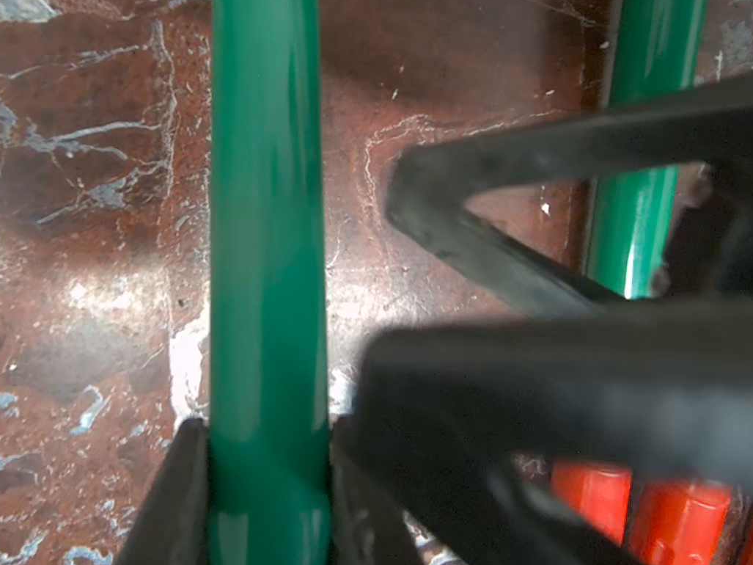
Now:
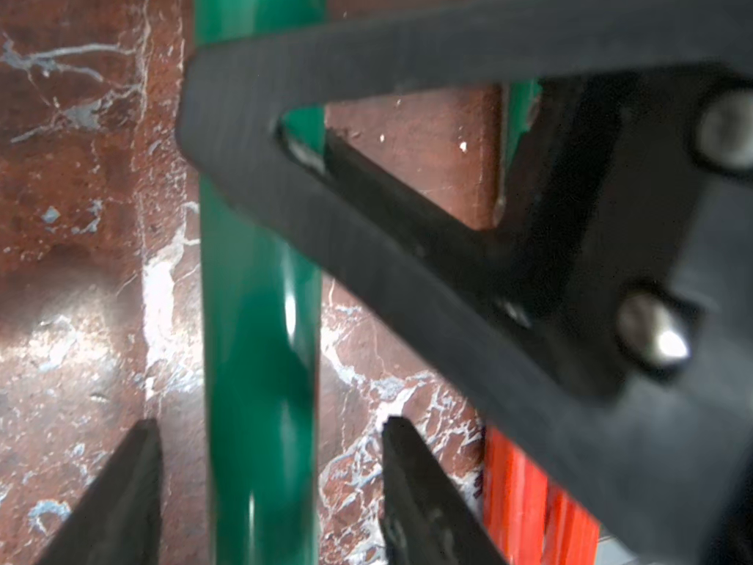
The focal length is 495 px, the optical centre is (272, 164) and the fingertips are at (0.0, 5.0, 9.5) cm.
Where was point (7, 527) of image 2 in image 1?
out of view
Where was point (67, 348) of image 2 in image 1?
[96, 414]
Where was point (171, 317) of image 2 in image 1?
[198, 388]
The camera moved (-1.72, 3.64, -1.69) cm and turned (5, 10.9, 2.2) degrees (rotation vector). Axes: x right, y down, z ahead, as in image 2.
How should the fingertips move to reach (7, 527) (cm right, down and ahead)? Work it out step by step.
Match in image 1: out of view, so can't triangulate
Depth ≈ 15.1 cm
Right of the camera ≈ -8.1 cm
Down from the camera ≈ 10.4 cm
From the fingertips = (right, down, depth) - fingertips = (-8.1, 10.4, 15.1) - (0.0, 5.0, 9.5) = (-8.1, 5.4, 5.6) cm
If I closed now, would that point be between the fingertips? no
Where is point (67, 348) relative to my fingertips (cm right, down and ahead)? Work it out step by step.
Match in image 1: (96, 414)
Lens distortion: small
Without the rotation = (96, 414) rotated by (-5, -10.9, -2.2) degrees = (-20, 508)
Parallax in y = 508 - 348 = 160 px
Pixels from centre = 508 - 164 = 344 px
Depth = (focal length × move down - pixels from centre × move ahead) / parallax = (495 × 3.64 - 344 × (-1.69)) / 160 = (1801.8 - (-581.36)) / 160 = 2383.16 / 160 = 14.9 cm
Right of the camera ≈ -6.2 cm
Down from the camera ≈ 5.2 cm
From the fingertips = (right, down, depth) - fingertips = (-6.2, 5.2, 14.9) - (0.0, 5.0, 9.5) = (-6.2, 0.2, 5.4) cm
If I closed now, would that point be between the fingertips? no
